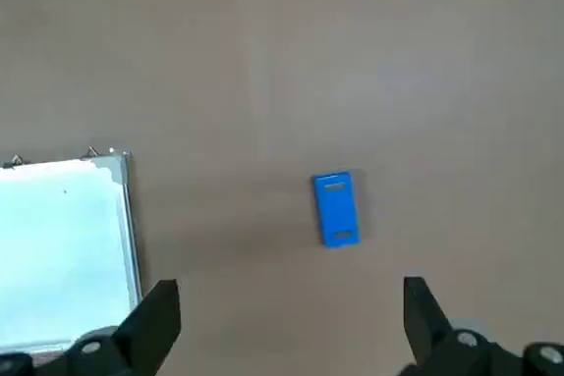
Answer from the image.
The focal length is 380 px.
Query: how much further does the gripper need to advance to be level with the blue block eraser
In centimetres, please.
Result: Around 39.6 cm
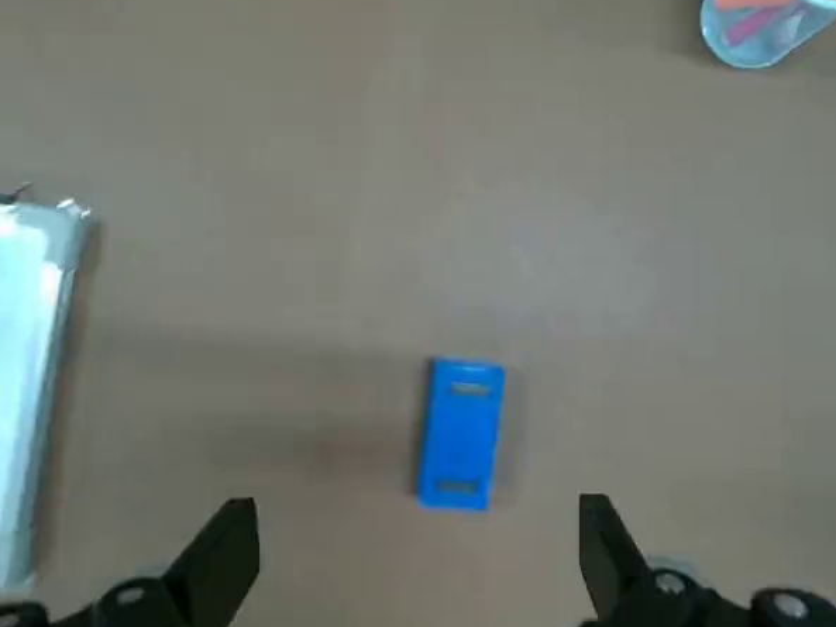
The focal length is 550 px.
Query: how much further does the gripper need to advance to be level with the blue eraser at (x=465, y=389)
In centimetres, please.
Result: Around 23.7 cm
